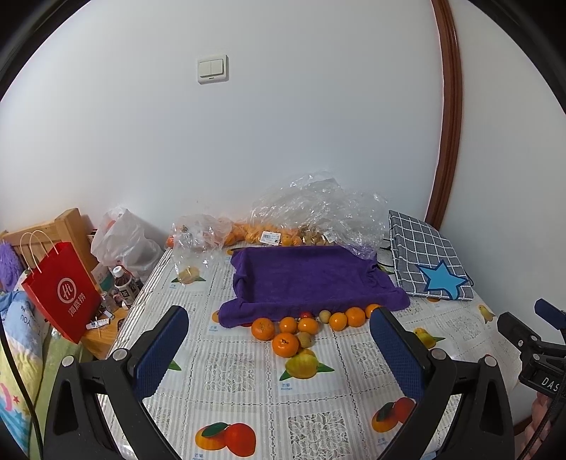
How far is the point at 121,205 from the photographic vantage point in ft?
2.124

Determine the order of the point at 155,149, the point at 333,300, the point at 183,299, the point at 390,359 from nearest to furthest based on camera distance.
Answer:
the point at 390,359, the point at 333,300, the point at 183,299, the point at 155,149

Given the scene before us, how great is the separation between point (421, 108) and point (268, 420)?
2.996ft

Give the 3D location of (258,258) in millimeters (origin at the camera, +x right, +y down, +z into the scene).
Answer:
(-53, 31, 548)

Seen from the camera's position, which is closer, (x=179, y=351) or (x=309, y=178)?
(x=179, y=351)

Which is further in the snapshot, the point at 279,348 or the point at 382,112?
the point at 382,112

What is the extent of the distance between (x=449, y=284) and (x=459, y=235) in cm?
30.0

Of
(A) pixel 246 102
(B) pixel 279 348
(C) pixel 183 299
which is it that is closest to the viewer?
(B) pixel 279 348

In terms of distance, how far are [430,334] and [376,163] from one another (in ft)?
1.766

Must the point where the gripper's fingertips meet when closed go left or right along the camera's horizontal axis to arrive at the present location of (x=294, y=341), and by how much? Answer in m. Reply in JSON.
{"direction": "right", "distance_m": 0.024}

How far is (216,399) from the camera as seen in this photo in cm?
25.1

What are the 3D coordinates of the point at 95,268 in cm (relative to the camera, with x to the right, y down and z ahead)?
(-66.0, 8.2, 57.1)

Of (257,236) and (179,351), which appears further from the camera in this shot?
(257,236)

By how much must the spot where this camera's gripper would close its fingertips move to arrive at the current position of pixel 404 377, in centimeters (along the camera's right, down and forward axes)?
(5.2, 2.0, -6.4)

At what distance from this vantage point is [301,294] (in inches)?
17.92

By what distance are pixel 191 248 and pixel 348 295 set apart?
40.1cm

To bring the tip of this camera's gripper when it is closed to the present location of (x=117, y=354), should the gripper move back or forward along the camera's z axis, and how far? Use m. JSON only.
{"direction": "back", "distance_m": 0.070}

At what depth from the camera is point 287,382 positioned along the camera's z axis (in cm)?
28.1

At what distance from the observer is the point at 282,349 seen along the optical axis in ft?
1.023

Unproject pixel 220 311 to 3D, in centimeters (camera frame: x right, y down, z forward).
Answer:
(-10.7, 12.0, 37.7)

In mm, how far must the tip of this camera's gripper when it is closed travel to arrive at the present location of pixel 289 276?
384

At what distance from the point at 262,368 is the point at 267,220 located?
44.9 centimetres

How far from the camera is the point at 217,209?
692 mm

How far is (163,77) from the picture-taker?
1.426 feet

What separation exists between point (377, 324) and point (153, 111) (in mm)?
741

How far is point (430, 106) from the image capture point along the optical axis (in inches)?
19.78

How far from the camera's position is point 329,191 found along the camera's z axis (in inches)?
25.09
